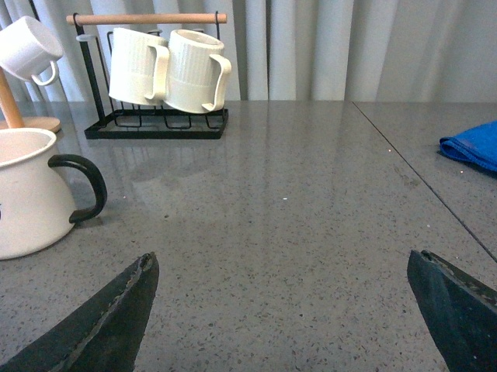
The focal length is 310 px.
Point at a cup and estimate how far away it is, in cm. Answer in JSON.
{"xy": [31, 198], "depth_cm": 24.2}
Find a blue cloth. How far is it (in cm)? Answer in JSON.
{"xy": [470, 142], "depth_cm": 40.4}
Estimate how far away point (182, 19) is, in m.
0.466
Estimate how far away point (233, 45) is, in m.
0.670
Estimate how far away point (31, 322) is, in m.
0.207
